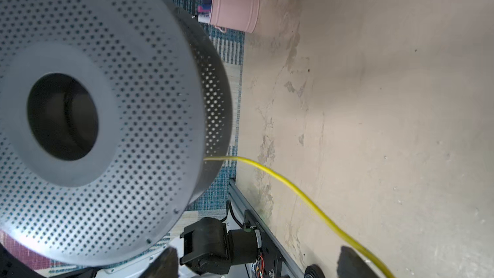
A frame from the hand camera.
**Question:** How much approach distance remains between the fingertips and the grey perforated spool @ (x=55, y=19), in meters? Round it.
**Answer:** Around 0.09 m forward.

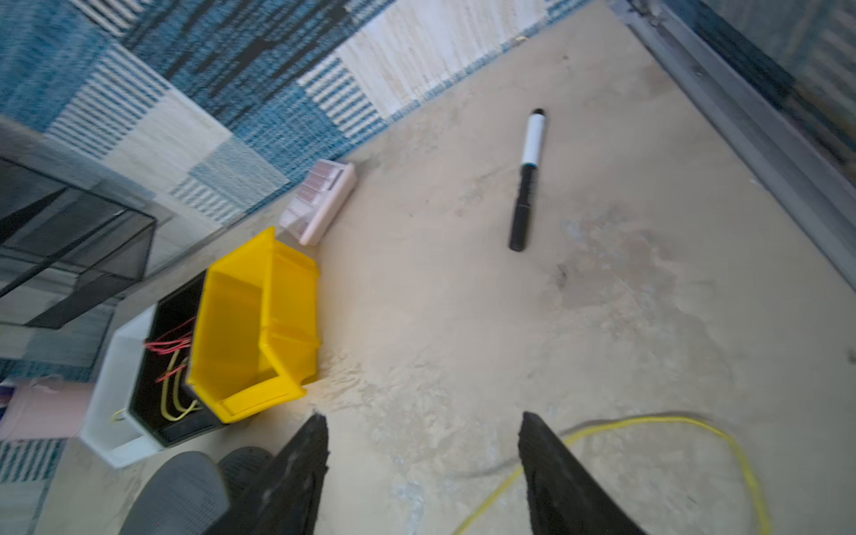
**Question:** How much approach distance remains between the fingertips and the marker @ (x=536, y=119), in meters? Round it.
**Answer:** Around 0.27 m forward.

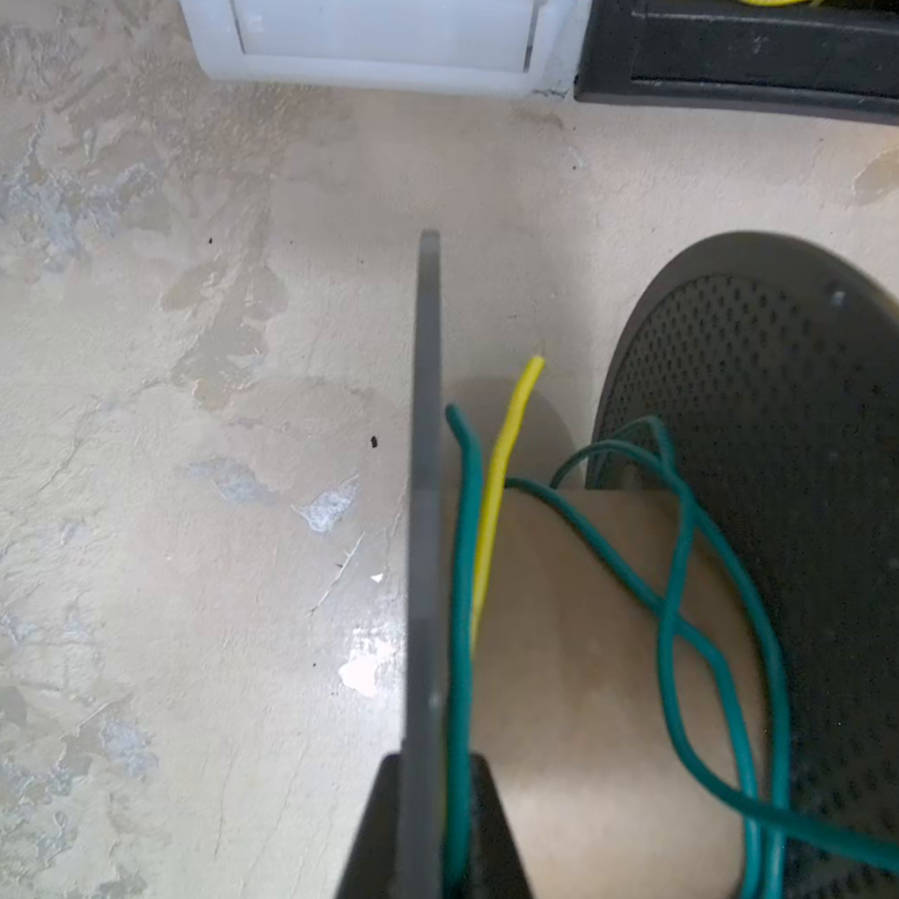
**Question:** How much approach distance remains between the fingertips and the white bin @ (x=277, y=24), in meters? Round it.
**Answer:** Around 0.16 m forward.

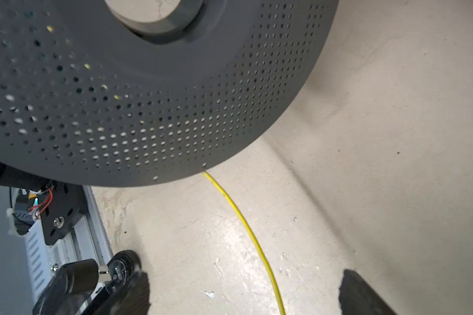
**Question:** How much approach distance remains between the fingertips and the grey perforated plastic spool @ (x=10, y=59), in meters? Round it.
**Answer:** Around 0.03 m forward.

